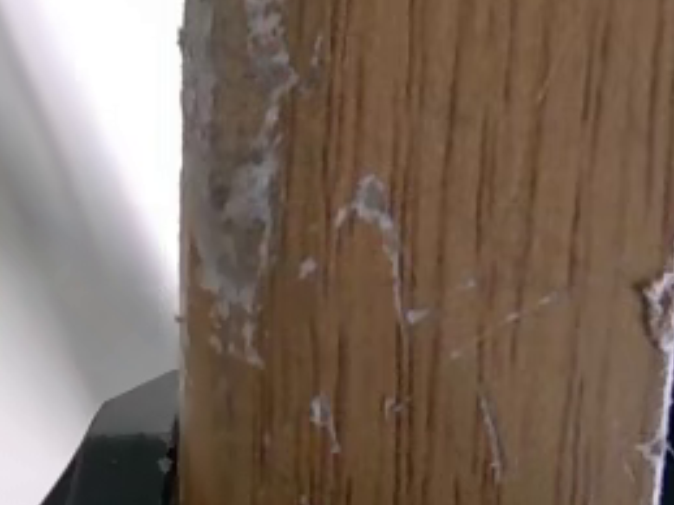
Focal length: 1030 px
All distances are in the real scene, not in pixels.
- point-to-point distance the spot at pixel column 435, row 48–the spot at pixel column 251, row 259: 1.7 centimetres.
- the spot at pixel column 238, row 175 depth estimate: 6.3 centimetres.
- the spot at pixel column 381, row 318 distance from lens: 6.2 centimetres.
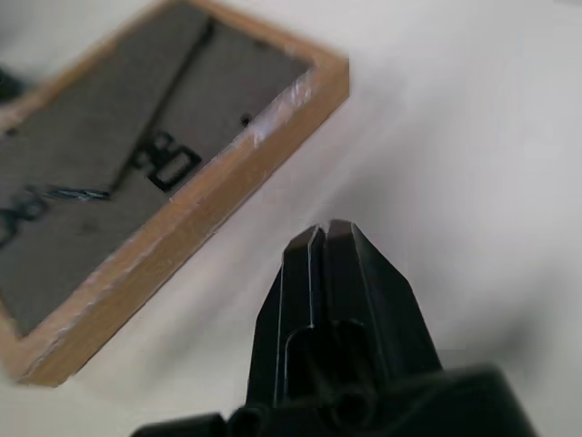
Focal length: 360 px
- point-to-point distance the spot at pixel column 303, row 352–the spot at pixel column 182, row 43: 16.5 centimetres.
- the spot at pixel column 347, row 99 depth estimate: 17.1 centimetres.
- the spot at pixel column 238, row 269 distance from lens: 14.5 centimetres.
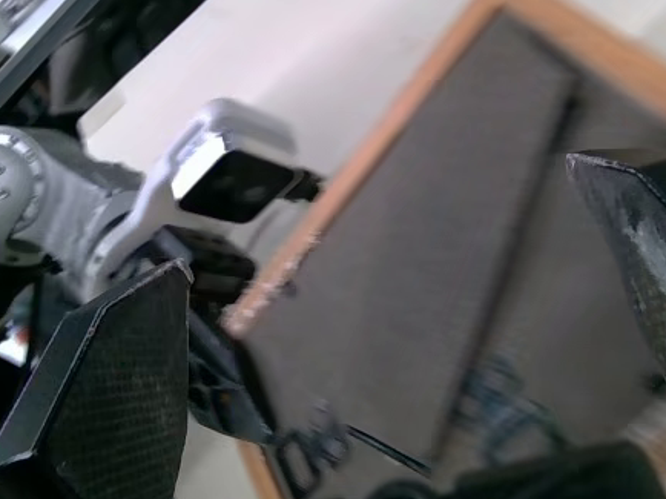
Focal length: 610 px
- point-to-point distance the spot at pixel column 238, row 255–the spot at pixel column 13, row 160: 12.0 centimetres.
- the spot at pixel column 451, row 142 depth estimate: 19.9 centimetres.
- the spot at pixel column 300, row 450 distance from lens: 19.9 centimetres.
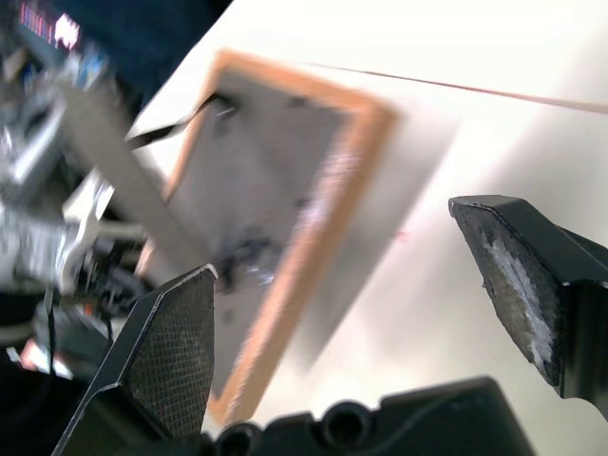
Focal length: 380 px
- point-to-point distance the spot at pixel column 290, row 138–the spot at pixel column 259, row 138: 2.1 centimetres.
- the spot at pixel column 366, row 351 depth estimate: 22.6 centimetres.
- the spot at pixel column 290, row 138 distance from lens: 17.1 centimetres.
